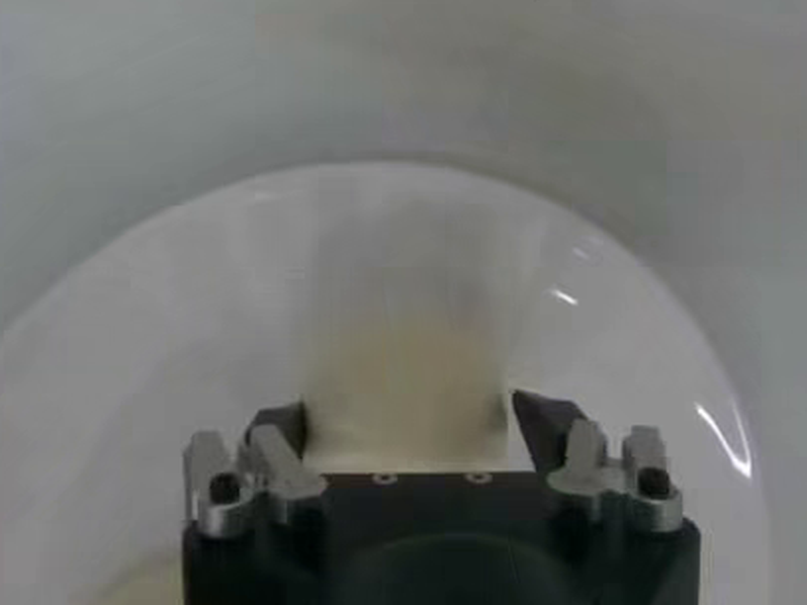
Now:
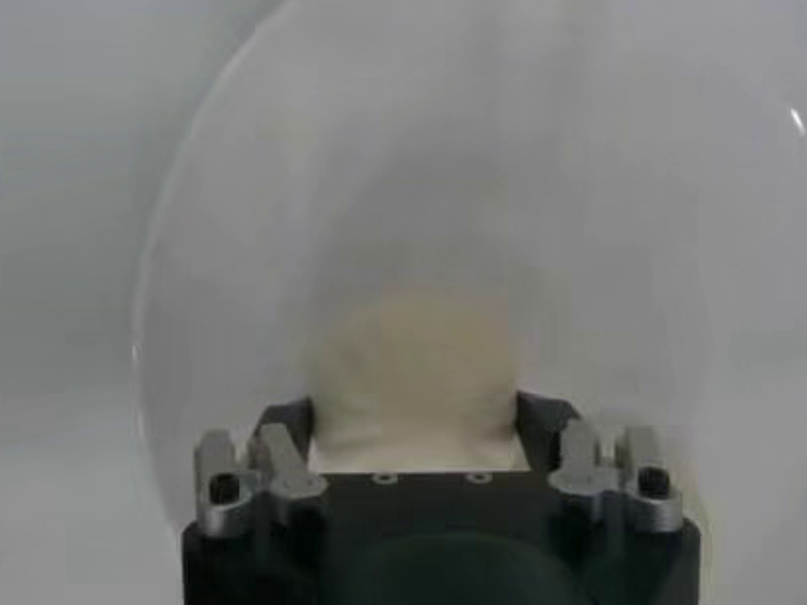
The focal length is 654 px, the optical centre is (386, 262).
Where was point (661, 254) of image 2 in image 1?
hidden
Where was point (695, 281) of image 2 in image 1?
hidden
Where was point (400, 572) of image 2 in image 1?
on the gripper
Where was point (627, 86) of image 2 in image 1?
[441, 338]
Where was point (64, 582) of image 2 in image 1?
out of view
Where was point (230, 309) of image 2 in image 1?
out of view
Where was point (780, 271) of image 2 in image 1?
hidden
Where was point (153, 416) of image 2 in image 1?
out of view
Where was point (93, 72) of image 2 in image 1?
out of view
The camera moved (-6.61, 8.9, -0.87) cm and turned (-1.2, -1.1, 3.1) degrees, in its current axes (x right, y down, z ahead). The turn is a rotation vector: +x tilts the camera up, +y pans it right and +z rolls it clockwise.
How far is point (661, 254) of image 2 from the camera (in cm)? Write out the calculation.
In image 1: hidden, so can't triangulate
Depth: about 25.9 cm
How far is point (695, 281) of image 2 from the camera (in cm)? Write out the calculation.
In image 1: hidden, so can't triangulate
Depth: about 26.2 cm
